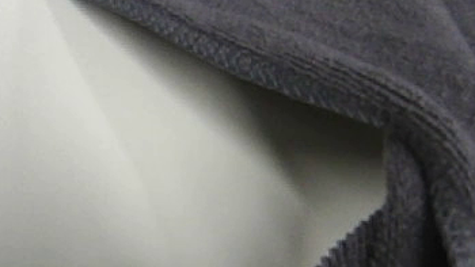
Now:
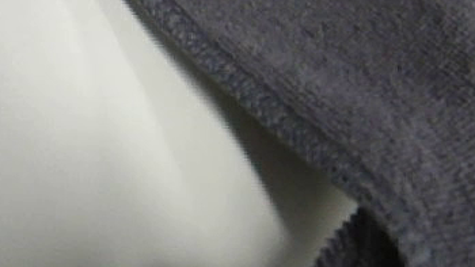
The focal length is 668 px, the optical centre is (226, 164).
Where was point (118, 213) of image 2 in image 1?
out of view
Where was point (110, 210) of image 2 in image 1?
out of view
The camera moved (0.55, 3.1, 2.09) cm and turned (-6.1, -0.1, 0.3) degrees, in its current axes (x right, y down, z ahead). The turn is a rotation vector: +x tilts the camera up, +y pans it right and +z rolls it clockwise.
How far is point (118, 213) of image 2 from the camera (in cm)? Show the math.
In image 1: out of view, so can't triangulate
Depth ≈ 14.5 cm
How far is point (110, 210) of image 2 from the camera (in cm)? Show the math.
In image 1: out of view, so can't triangulate
Depth ≈ 14.5 cm
